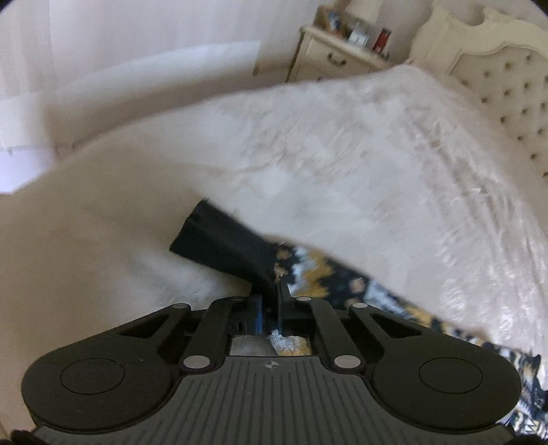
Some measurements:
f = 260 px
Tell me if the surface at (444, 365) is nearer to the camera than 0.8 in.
nope

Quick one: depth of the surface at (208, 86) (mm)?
932 mm

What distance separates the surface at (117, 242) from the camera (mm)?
144 mm

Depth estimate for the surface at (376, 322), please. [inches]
3.3 in

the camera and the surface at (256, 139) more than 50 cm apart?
nope

